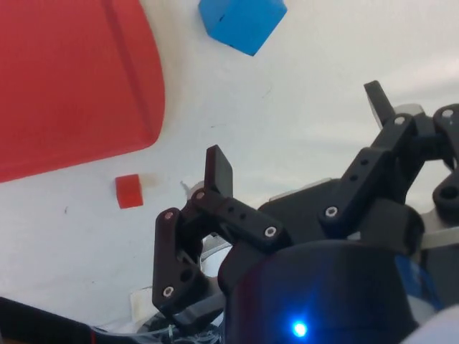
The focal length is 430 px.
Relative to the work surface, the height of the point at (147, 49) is 0.030 meters.
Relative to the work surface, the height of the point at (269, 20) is 0.052 meters.
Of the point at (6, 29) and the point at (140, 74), the point at (140, 74) is higher.
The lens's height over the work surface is 0.361 meters.
